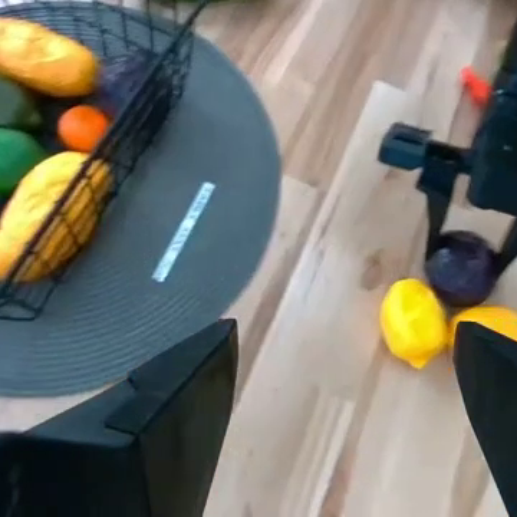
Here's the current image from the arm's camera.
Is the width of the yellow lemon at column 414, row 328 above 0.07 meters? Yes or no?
no

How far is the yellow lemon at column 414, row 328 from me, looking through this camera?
roughly 0.358 meters

